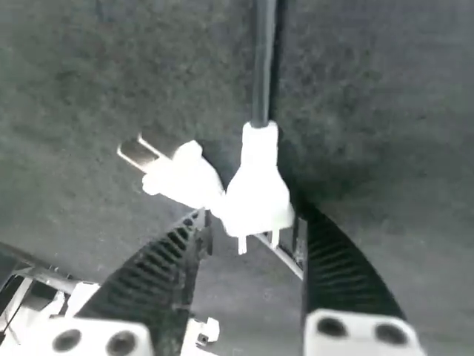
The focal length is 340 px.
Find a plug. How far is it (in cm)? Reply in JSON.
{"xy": [257, 207], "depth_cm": 10.9}
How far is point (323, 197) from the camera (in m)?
0.118
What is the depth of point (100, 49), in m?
0.092
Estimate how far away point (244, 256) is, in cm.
16.3
